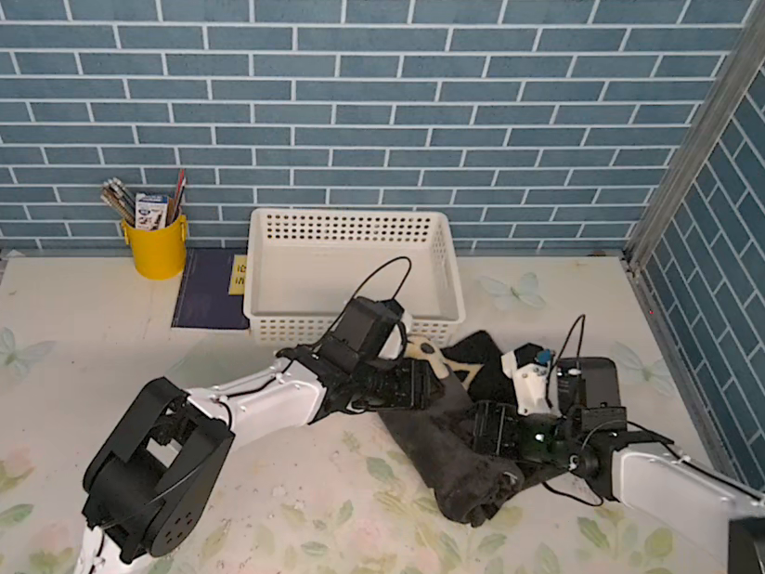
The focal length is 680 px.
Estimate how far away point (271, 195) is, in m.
1.17
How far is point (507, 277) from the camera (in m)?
1.21
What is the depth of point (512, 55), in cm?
97.7
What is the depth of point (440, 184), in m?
1.15
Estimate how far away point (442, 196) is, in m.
1.18
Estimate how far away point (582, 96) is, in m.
1.03
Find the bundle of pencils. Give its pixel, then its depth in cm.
(112, 191), 107.4 cm
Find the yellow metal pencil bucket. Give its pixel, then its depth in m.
(158, 254), 1.165 m
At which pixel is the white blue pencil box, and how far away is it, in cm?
(151, 210), 107.2 cm
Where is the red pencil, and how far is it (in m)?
(181, 181), 1.129 m
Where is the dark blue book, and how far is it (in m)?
(207, 269), 1.197 m
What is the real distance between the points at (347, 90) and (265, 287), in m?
0.36
